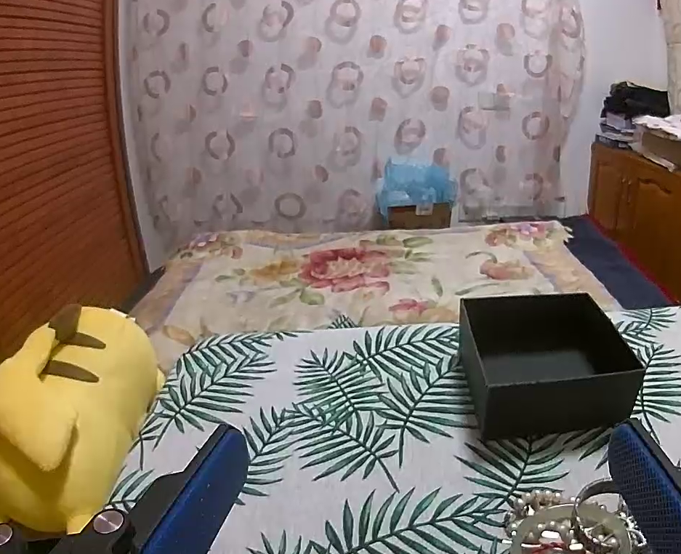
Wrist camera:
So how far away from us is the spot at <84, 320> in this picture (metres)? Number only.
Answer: 0.649
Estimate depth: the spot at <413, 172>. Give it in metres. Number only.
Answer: 2.150
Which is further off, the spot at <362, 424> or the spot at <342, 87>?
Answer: spot at <342, 87>
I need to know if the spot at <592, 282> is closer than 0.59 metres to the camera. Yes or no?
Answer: No
